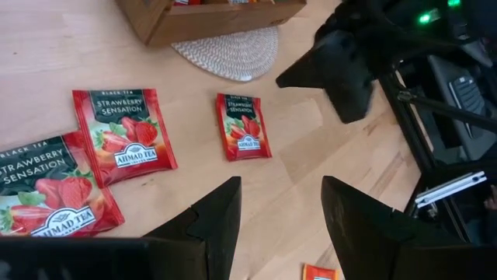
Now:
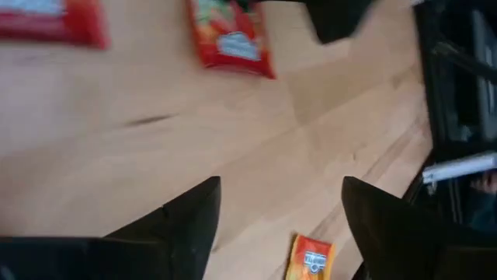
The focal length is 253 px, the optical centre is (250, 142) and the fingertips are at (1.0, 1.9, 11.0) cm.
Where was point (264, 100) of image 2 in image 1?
[266, 173]
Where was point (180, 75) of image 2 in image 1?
[216, 170]
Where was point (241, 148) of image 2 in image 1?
[255, 209]
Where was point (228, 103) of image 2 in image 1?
[244, 181]
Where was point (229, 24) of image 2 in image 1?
[242, 131]
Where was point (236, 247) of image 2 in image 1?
[261, 277]
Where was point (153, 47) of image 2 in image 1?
[202, 158]
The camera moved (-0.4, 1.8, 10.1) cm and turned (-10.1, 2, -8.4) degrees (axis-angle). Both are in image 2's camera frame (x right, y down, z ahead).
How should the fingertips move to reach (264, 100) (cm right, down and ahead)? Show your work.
In image 1: (266, 173)
Lens distortion: small
Corrected for the turn = (266, 173) rotated by (10.1, -2, 8.4) degrees = (256, 130)
Parallax in y = 130 - 100 = 30 px
Pixels from centre = 130 - 142 = -12 px
Depth = (focal length × move down - pixels from centre × move ahead) / parallax = (253 × 1.8 - (-12) × 10.1) / 30 = (455.4 - (-121.2)) / 30 = 576.6 / 30 = 19.2 cm
Right of the camera = (x - centre x) × depth / focal length = (264 - 250) × 19.2 / 253 = 1.1 cm
Down from the camera = (y - centre y) × depth / focal length = (100 - 142) × 19.2 / 253 = -3.2 cm
Offset = (right, down, depth) - fingertips = (1.1, -3.2, 19.2) - (1.0, 1.9, 11.0) = (0.1, -5.1, 8.2) cm
Would closing now pinch that exact spot? no
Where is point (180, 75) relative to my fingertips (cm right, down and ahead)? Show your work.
In image 1: (216, 170)
Lens distortion: small
Corrected for the turn = (216, 170) rotated by (10.1, -2, 8.4) degrees = (207, 120)
Parallax in y = 120 - 75 = 45 px
Pixels from centre = 120 - 142 = -22 px
Depth = (focal length × move down - pixels from centre × move ahead) / parallax = (253 × 1.8 - (-22) × 10.1) / 45 = (455.4 - (-222.2)) / 45 = 677.6 / 45 = 15.1 cm
Right of the camera = (x - centre x) × depth / focal length = (180 - 250) × 15.1 / 253 = -4.2 cm
Down from the camera = (y - centre y) × depth / focal length = (75 - 142) × 15.1 / 253 = -4.0 cm
Offset = (right, down, depth) - fingertips = (-4.2, -4.0, 15.1) - (1.0, 1.9, 11.0) = (-5.2, -5.9, 4.1) cm
Would closing now pinch that exact spot? no
